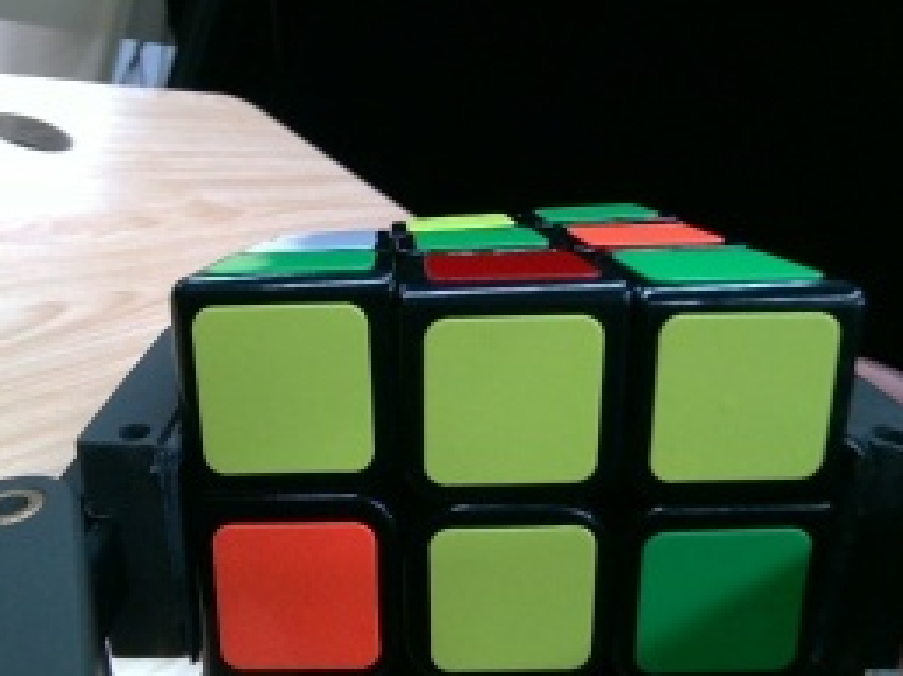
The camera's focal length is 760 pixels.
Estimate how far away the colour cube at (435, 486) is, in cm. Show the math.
Actual span ≈ 6.3 cm
Endpoints: (183, 486), (841, 486)
Apparent span = 841 - 183 = 658 px
Depth = focal length · actual span / apparent span = 760 · 6.3 / 658 = 7.3 cm
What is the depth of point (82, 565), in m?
0.06
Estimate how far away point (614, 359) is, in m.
0.07
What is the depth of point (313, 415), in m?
0.07
